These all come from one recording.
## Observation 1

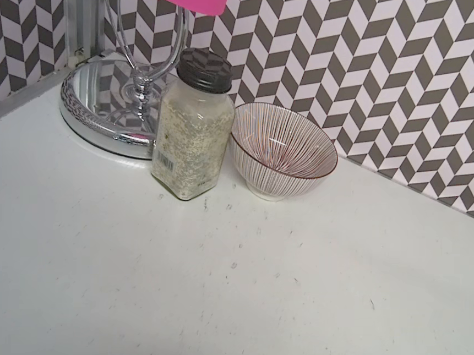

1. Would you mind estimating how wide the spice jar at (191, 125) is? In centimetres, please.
6
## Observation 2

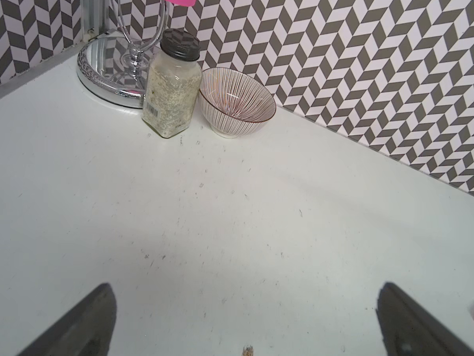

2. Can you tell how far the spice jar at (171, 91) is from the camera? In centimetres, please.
30
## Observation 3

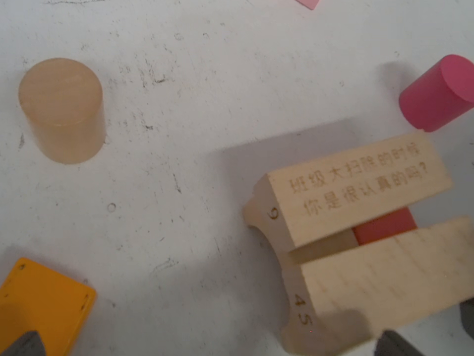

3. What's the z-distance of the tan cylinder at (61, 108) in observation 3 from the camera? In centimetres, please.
12
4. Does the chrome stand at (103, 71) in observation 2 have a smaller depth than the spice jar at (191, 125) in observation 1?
Nope.
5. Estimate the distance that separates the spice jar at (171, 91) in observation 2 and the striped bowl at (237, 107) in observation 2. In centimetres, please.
14
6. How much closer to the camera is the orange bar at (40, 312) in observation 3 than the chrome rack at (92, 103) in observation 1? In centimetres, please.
26
